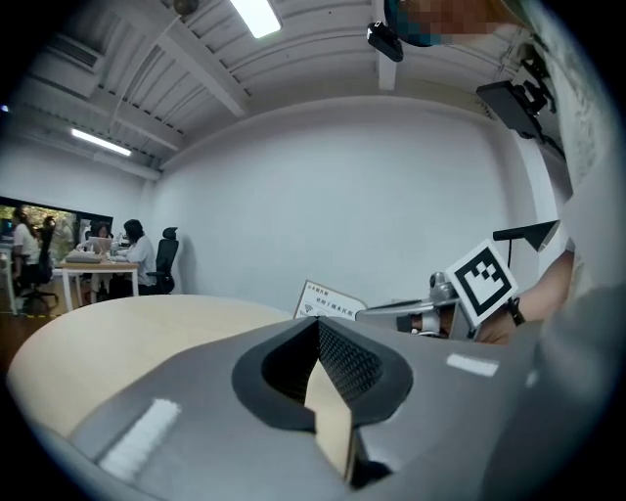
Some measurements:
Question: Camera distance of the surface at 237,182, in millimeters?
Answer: 1488 millimeters

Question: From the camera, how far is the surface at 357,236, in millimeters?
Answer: 1123 millimeters

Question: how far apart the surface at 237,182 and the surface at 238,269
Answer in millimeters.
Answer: 978 millimeters

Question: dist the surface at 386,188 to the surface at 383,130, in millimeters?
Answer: 611 millimeters

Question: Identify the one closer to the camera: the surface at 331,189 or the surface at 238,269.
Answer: the surface at 331,189

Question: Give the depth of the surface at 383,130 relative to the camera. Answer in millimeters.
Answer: 1078 millimeters

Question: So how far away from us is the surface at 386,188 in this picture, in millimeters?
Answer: 1073 millimeters

